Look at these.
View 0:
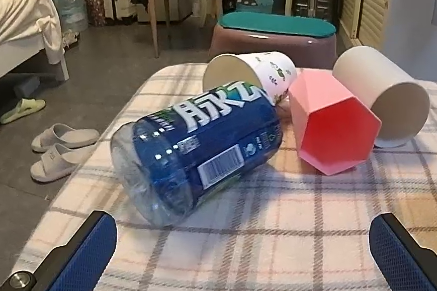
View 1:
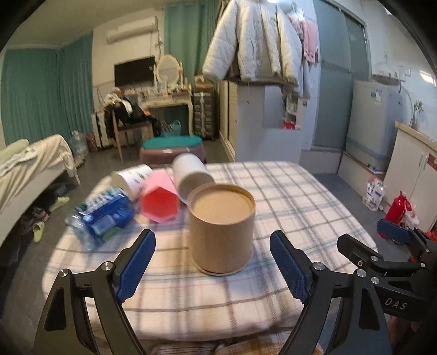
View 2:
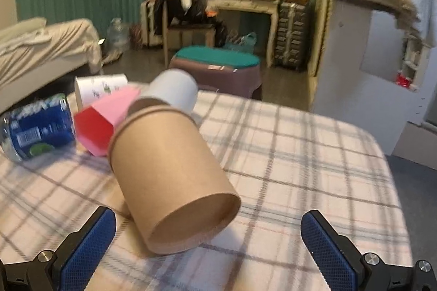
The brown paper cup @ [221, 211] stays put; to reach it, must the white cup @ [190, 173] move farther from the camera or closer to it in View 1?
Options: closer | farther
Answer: closer
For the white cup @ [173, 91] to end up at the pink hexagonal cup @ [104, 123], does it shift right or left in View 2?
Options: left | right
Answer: left
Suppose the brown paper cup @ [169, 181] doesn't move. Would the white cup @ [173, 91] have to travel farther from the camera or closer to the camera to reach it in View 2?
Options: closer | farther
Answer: closer
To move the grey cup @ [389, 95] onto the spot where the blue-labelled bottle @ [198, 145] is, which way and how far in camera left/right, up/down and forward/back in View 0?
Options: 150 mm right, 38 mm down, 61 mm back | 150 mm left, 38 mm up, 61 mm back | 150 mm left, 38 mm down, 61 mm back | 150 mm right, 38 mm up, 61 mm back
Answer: 150 mm left, 38 mm down, 61 mm back
